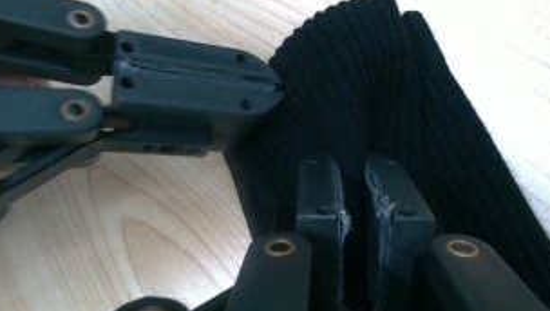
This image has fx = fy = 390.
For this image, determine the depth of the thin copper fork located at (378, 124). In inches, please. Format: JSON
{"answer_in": null}
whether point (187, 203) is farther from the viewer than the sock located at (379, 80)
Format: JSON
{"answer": true}
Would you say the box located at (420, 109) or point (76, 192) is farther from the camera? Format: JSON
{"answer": null}
